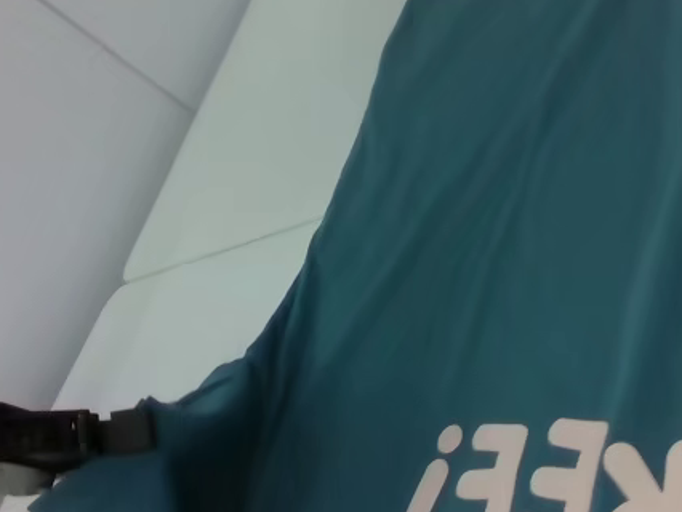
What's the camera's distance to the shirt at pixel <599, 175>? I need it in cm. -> 44.6 cm, roughly.
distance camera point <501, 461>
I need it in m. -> Roughly 0.396 m from the viewpoint.
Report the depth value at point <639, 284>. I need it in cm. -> It's roughly 38.9 cm from the lens.
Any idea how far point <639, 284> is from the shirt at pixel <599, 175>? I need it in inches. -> roughly 2.9 in
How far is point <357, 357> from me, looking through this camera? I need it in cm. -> About 51.1 cm from the camera.
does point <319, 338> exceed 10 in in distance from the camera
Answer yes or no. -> Yes.
